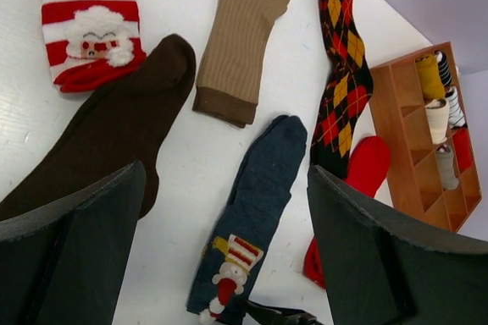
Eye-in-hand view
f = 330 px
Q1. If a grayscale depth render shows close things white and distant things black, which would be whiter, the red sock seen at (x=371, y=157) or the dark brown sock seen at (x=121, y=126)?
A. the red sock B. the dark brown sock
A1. B.

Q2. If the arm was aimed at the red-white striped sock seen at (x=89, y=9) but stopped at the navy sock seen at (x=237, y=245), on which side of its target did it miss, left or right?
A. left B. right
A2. B.

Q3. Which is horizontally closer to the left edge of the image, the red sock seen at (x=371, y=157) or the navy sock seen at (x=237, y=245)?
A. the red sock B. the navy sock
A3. B.

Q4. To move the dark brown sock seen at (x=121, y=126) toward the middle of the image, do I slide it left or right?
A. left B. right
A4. B.

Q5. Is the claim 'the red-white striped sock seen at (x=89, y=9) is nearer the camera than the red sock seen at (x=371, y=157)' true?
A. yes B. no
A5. A.

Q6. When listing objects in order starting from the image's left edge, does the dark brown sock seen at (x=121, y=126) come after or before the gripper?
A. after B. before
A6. B.

